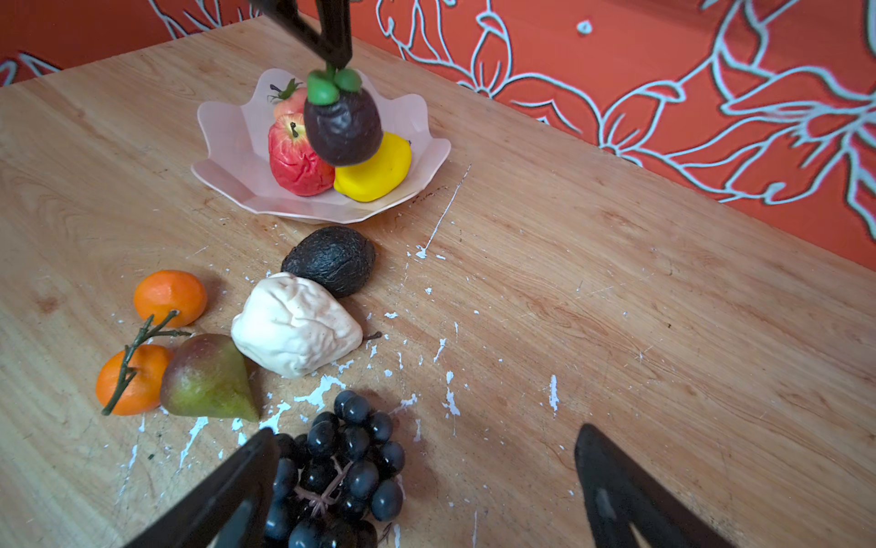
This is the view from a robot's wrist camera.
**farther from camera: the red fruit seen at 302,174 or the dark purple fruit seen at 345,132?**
red fruit

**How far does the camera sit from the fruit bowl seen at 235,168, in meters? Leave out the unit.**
0.32

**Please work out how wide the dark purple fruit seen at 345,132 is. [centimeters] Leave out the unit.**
6

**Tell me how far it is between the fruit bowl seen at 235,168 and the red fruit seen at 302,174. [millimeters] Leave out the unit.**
73

